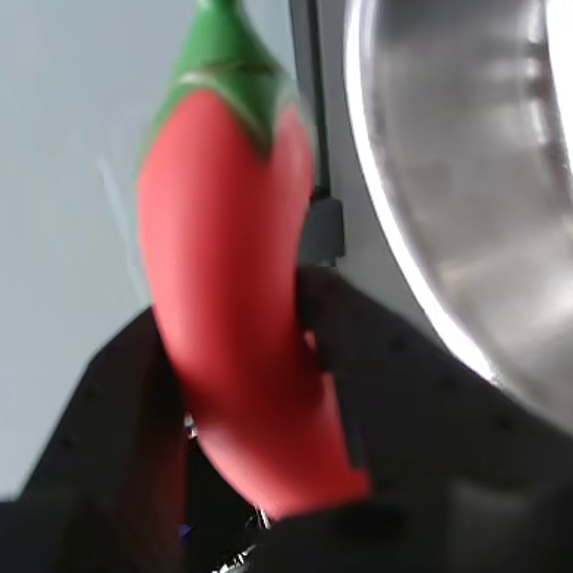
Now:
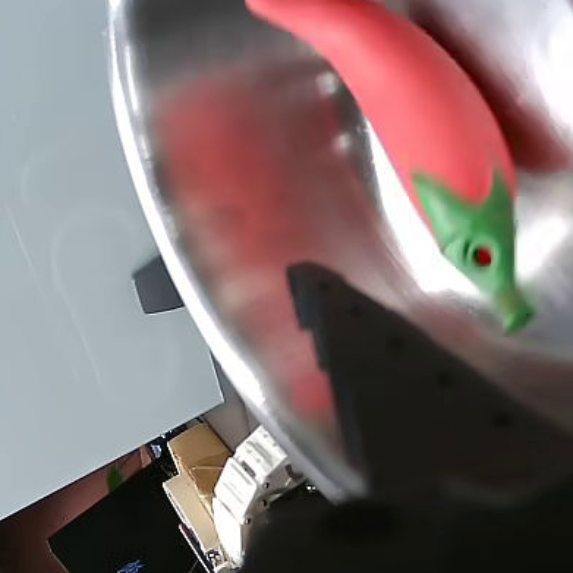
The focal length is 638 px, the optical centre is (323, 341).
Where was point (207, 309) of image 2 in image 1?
[422, 272]
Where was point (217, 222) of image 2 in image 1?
[432, 190]
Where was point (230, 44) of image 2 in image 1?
[456, 27]
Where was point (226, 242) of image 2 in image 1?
[439, 210]
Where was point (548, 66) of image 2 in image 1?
out of view
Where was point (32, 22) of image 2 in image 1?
out of view
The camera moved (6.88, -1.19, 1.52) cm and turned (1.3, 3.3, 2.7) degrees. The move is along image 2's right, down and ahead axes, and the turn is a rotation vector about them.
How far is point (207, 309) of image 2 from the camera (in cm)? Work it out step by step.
Match in image 1: (422, 272)
Lens distortion: small
Without the rotation = (422, 272) rotated by (-1.3, -3.3, -2.7) degrees = (382, 283)
Shift in x = 382 - 207 = 175 px
Pixels from centre = 382 - 323 = 59 px
Depth = (focal length × move right - pixels from centre × move ahead) / shift = (638 × 6.88 - 59 × 1.52) / 175 = (4389.44 - 89.68) / 175 = 4299.76 / 175 = 24.6 cm
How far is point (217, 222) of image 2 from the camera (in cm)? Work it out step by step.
Match in image 1: (432, 190)
Lens distortion: too large to triangulate
Depth by eye ≈ 24.2 cm
